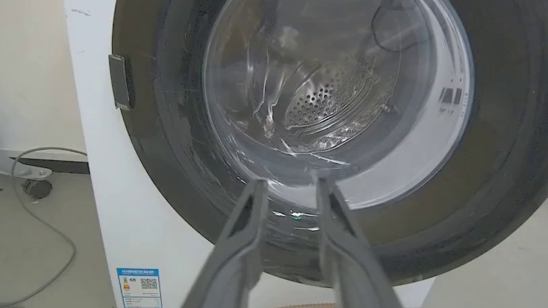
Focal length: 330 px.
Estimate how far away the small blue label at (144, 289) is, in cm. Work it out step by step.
Real size ≈ 6.9 cm
Endpoints: (120, 289), (160, 289)
Size in pixels = 160 − 120 = 40 px
Depth = focal length × real size ÷ size in pixels = 330 × 6.9 ÷ 40 = 56.9 cm
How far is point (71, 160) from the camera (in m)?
1.017
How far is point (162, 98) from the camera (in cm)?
40.5
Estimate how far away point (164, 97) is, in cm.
40.6
